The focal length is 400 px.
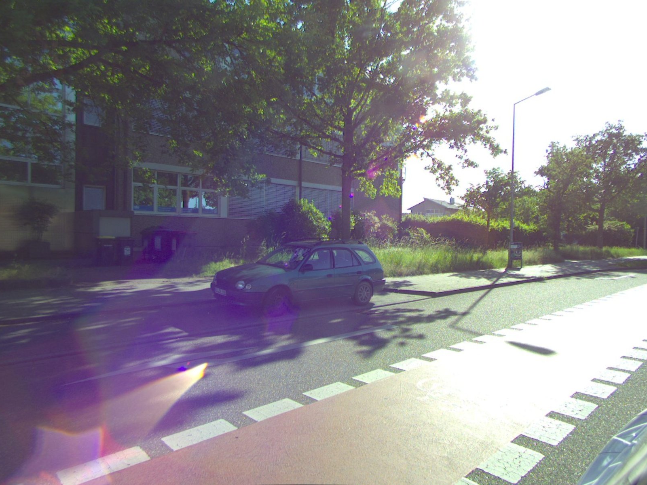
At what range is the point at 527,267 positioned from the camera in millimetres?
19824

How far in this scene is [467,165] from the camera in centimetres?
1660

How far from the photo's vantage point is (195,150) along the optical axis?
35.0ft

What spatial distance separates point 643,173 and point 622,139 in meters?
3.77

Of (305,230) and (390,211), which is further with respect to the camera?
(390,211)

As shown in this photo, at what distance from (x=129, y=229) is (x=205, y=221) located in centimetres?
385

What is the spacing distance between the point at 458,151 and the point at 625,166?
31607 mm

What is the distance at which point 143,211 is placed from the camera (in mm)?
18882

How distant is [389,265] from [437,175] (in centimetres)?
630

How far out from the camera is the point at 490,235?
29.3 meters

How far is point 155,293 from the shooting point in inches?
353

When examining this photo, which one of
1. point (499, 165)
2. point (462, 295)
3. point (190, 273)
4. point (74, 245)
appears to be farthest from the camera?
point (499, 165)

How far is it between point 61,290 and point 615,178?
43445 millimetres

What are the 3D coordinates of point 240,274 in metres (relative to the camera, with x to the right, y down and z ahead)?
(-1.61, 0.60, 7.70)

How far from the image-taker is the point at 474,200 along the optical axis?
24116 mm

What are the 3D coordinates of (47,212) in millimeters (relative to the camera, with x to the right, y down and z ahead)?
(-9893, -1029, 13922)

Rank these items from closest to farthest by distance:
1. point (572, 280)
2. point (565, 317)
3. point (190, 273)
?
point (565, 317) < point (190, 273) < point (572, 280)

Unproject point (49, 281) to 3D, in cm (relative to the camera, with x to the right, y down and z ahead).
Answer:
(-624, 85, 886)

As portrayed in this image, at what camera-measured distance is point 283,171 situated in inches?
959

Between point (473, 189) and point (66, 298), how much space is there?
22.5m

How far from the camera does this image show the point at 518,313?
28.0 feet

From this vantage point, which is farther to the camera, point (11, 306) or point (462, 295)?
point (462, 295)

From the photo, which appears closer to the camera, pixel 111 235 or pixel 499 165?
pixel 111 235
